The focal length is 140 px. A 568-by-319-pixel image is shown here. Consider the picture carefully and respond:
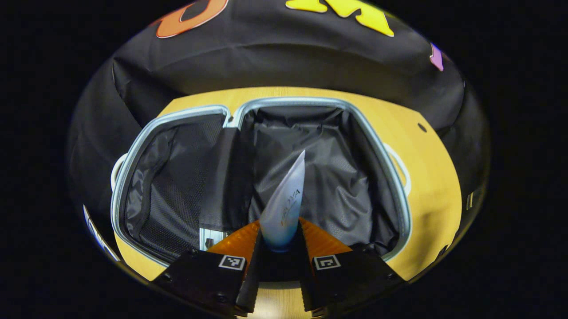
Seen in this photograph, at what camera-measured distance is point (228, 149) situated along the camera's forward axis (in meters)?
0.17

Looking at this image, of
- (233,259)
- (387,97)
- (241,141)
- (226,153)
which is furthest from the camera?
(387,97)

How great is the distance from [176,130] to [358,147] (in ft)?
1.12

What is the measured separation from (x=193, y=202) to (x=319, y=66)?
1.551 feet

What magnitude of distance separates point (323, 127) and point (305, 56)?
26.0 cm

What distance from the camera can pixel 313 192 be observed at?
207mm

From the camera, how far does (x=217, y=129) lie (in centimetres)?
21.5

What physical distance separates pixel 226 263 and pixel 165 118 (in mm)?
319

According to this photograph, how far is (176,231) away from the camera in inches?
4.73

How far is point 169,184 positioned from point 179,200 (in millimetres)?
40

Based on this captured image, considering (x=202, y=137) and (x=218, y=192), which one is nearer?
(x=218, y=192)

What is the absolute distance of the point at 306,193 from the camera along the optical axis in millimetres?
206

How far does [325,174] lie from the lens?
222 mm

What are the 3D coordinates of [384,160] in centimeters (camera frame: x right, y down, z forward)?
(14.0, -0.3, 16.0)

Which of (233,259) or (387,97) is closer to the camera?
(233,259)

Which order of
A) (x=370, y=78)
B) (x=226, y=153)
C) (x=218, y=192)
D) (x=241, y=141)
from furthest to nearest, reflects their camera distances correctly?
1. (x=370, y=78)
2. (x=241, y=141)
3. (x=226, y=153)
4. (x=218, y=192)

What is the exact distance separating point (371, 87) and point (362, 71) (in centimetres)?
8.3

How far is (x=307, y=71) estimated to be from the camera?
0.34m

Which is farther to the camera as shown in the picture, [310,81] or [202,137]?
[310,81]

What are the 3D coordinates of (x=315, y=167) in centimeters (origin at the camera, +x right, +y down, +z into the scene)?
(5.3, 1.0, 22.9)

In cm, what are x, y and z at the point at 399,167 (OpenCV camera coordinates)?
(26.7, 1.3, 24.5)

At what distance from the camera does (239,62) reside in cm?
30.3

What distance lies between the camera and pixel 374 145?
0.18m
